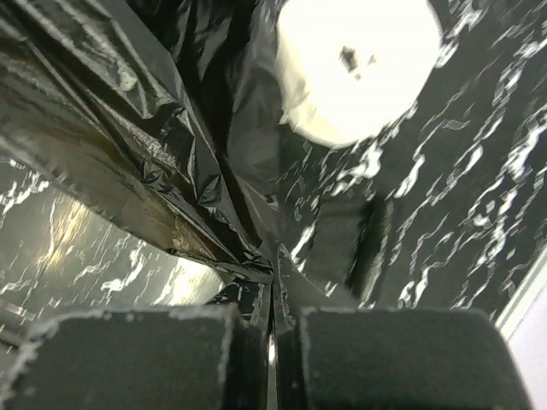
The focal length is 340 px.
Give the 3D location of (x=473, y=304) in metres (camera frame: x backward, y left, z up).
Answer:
(-0.426, -0.253, -0.123)

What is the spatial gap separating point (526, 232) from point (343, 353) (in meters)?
0.499

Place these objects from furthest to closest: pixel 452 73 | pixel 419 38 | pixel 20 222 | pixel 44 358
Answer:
pixel 452 73, pixel 20 222, pixel 419 38, pixel 44 358

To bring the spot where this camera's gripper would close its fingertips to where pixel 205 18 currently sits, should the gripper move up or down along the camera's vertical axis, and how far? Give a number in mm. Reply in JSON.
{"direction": "up", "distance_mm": 135}

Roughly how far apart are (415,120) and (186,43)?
0.944 feet

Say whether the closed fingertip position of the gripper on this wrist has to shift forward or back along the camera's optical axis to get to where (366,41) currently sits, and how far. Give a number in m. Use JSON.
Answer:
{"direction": "forward", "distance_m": 0.130}

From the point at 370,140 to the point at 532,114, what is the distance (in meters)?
0.205

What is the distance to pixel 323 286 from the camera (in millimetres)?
403

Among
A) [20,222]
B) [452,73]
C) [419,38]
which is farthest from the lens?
[452,73]

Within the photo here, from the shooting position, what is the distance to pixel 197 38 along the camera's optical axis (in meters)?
0.199

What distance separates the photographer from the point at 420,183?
39.9 centimetres

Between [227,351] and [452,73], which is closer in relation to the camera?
[227,351]

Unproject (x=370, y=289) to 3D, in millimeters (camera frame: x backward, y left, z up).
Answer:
(-401, -113, -97)

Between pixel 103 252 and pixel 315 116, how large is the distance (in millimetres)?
274

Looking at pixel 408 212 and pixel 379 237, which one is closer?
pixel 379 237

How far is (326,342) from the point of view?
32 mm

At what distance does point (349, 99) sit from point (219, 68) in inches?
5.32

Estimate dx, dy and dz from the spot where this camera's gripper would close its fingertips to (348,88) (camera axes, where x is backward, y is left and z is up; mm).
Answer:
(-141, -64, 124)

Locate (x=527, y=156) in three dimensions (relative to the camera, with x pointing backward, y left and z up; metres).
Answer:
(-0.408, -0.309, 0.064)

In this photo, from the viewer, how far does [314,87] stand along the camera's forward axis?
288 mm

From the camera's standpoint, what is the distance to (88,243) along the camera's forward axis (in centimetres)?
37.0

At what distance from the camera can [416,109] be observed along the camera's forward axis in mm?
387

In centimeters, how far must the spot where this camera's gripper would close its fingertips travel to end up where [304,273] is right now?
25.9

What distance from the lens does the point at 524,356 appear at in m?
0.440

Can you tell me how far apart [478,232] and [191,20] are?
397mm

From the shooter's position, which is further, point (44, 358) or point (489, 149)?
point (489, 149)

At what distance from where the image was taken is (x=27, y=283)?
14.53 inches
